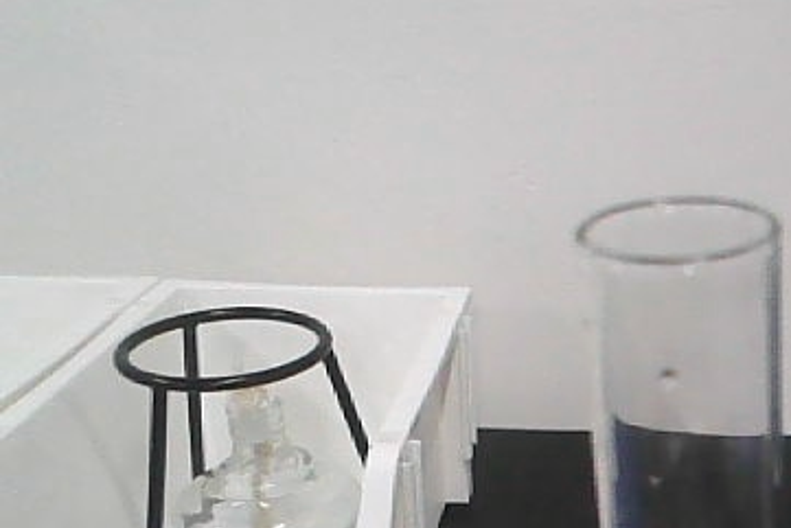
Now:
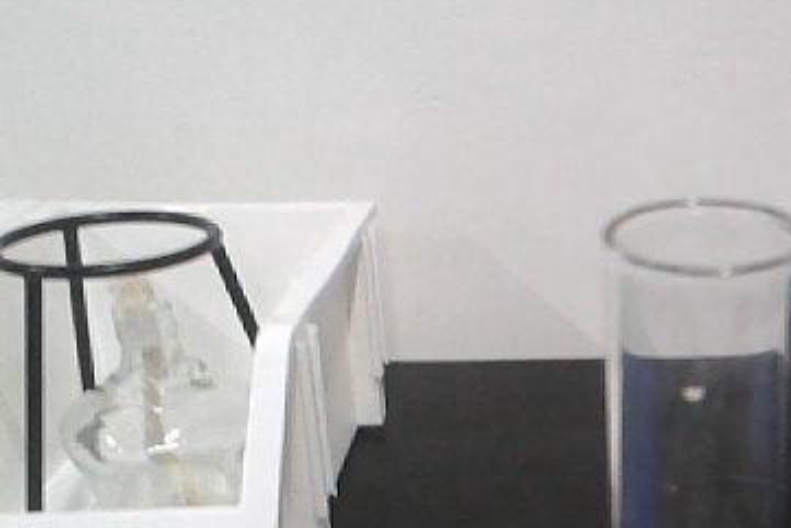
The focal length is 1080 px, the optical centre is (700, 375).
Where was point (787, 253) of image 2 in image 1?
moved
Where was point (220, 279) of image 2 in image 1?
[330, 384]
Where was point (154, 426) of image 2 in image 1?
[261, 518]
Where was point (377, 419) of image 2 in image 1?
[465, 497]
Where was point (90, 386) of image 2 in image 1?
[200, 471]
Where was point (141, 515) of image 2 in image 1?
out of view
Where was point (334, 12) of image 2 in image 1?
[438, 101]
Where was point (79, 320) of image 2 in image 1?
[198, 425]
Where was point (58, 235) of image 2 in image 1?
[178, 335]
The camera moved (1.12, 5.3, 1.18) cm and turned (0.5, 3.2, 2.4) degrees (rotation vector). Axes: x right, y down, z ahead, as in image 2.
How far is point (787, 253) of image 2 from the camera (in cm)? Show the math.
In image 1: it moved, so can't triangulate
Depth by eye ≈ 10.0 cm
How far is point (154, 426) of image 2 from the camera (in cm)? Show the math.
In image 1: (261, 518)
Lens distortion: small
Without the rotation = (261, 518) rotated by (-0.5, -3.2, -2.4) degrees = (195, 551)
Parallax in y = 551 − 426 = 125 px
Pixels from centre = 551 − 375 = 176 px
Depth = (focal length × move down − pixels from centre × move ahead) ÷ parallax = (1080 × 5.3 − 176 × 1.18) ÷ 125 = (5724 − 207.68) ÷ 125 = 5516.32 ÷ 125 = 44.1 cm
